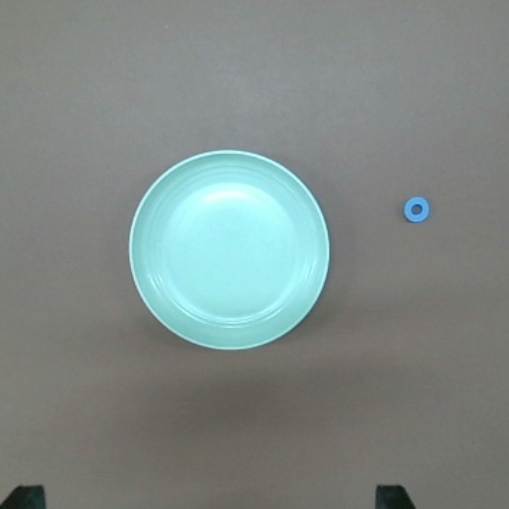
Find the true width of the green plate @ 229,248. Give it in cm.

19.7

What distance separates the green plate @ 229,248 from the camera in cm?

57.1

